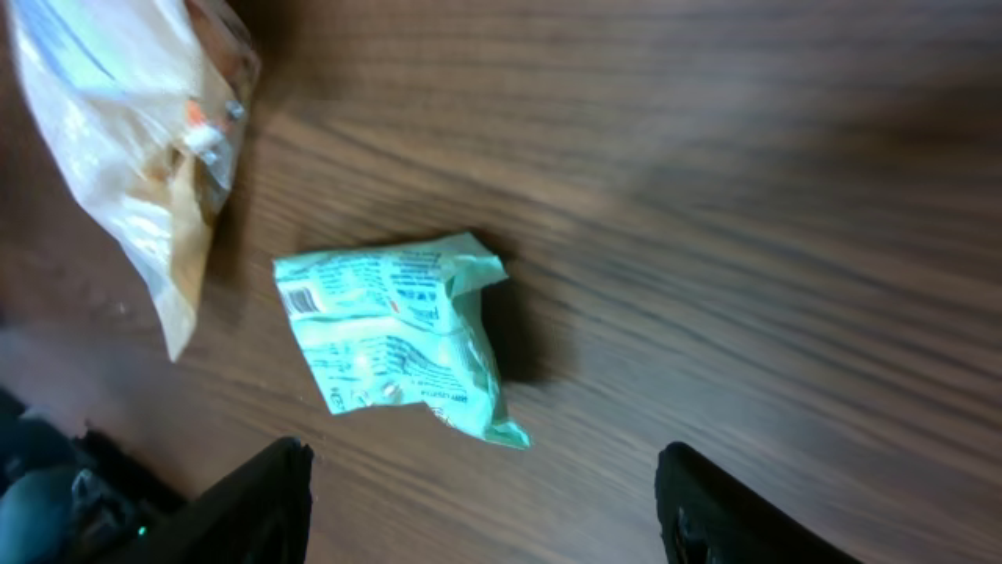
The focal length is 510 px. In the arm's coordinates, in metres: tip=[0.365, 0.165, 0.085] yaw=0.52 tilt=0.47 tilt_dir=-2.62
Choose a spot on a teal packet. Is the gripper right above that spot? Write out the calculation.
Teal packet: at (381, 303)
Where the gripper would land: (620, 288)
Offset right in the image ≈ -0.083 m
Offset up in the image ≈ -0.016 m
Image right, in the arm's axes = (cos(yaw), sin(yaw)) = (cos(0.52), sin(0.52)) = (0.868, 0.497)
Image up, in the arm's axes = (-sin(yaw), cos(yaw)) = (-0.497, 0.868)
Move = offset right · image right + offset up · image up = -0.083 · (0.868, 0.497) + (-0.016) · (-0.497, 0.868) = (-0.064, -0.055) m
Goal = tip + move = (0.365, 0.165) + (-0.064, -0.055) = (0.301, 0.110) m
Length of the move = √((-0.064)² + (-0.055)²) = 0.084 m
Lined up (within 0.02 m)? 0.084 ≥ 0.02, so no
